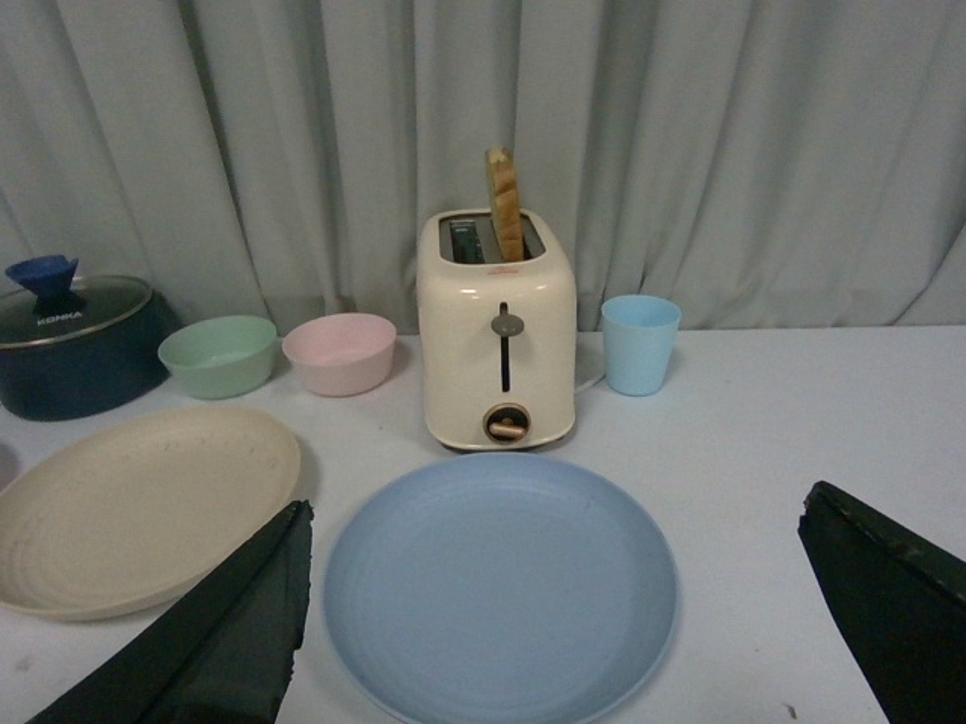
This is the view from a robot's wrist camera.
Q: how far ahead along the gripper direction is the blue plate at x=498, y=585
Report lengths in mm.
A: 195 mm
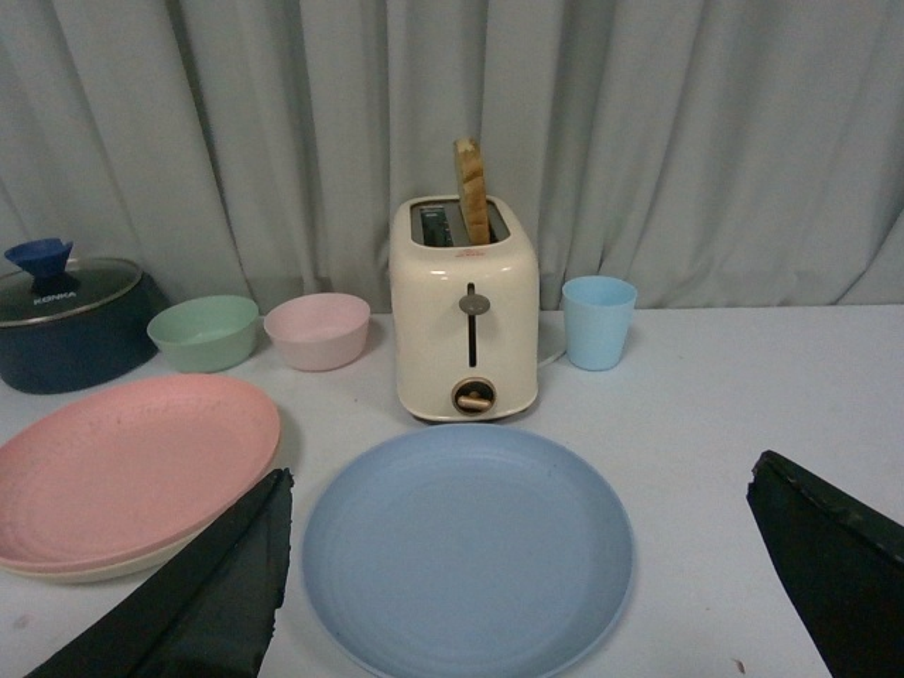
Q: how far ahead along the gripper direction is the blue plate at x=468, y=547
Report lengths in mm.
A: 196 mm
